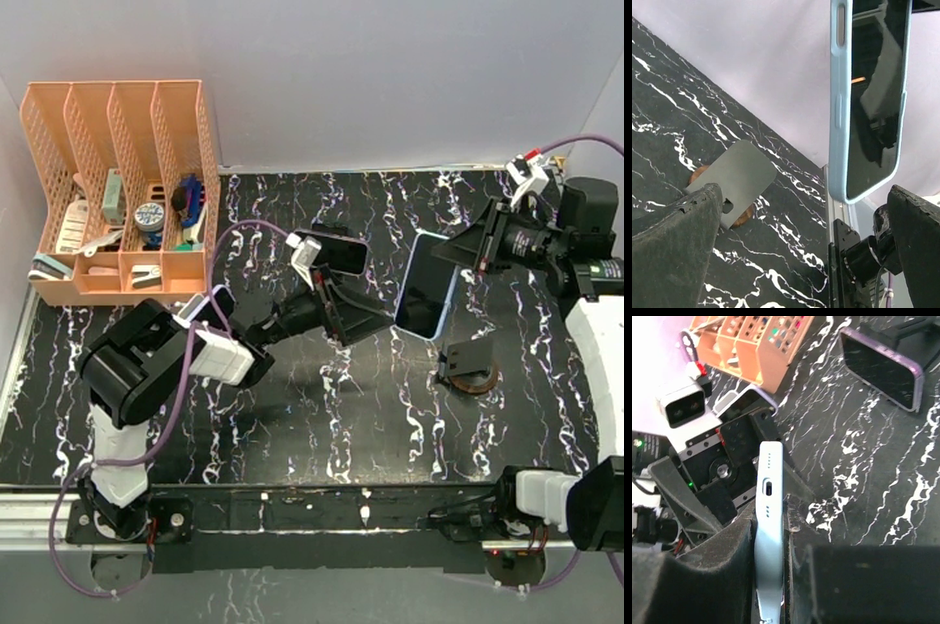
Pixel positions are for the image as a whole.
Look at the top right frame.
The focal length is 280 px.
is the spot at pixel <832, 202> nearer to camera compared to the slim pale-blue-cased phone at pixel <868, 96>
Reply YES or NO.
NO

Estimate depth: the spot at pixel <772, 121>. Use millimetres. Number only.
623

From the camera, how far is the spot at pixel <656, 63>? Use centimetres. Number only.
48

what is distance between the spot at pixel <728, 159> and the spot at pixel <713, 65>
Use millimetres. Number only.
309

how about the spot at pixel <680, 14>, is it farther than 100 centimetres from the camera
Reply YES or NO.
NO

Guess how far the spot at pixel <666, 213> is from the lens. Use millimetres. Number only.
102

